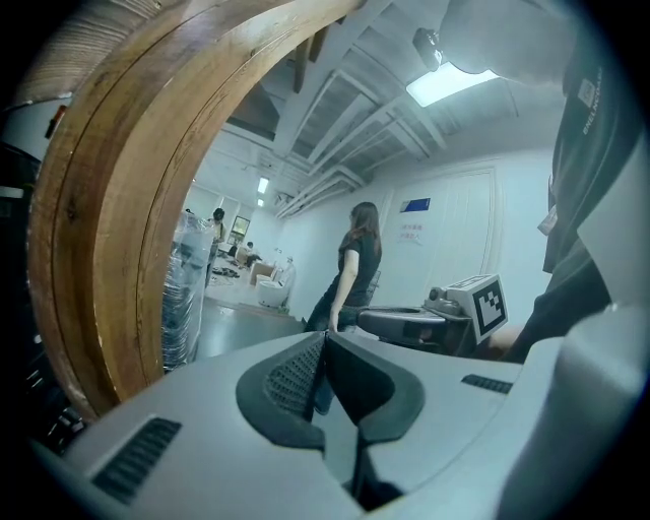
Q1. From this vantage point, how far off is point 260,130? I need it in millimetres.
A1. 1604 millimetres from the camera.

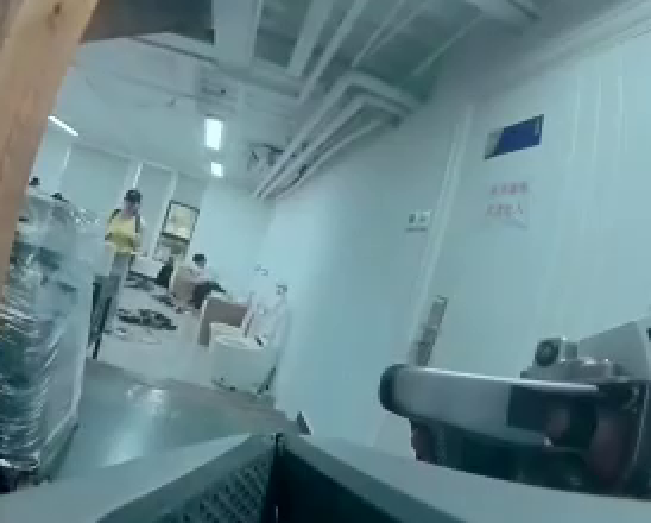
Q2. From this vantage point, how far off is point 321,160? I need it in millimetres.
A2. 3634 millimetres from the camera.

